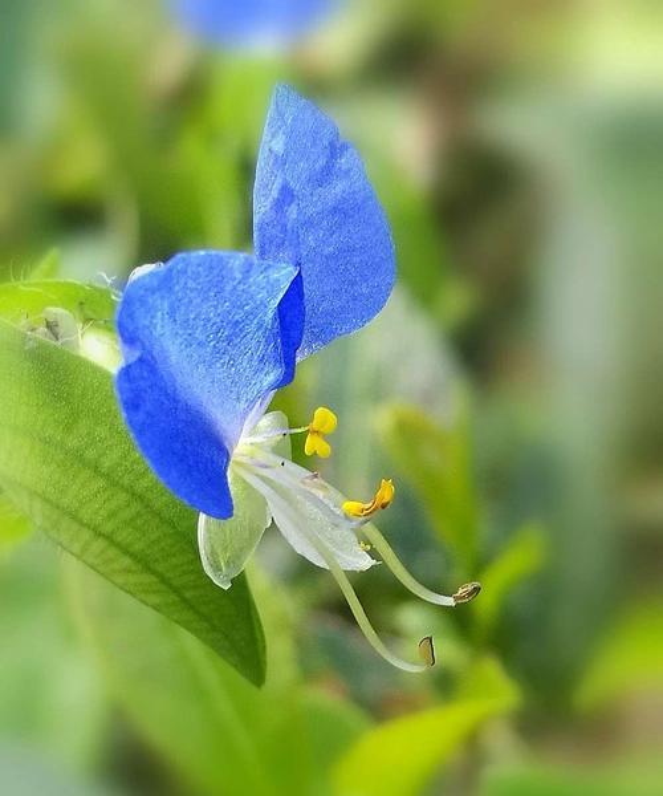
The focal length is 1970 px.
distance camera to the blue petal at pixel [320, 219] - 0.082 metres
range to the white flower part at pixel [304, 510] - 0.083 metres
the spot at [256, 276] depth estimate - 0.075 metres
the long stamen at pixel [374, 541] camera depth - 0.083 metres
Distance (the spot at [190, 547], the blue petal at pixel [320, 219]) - 0.015 metres
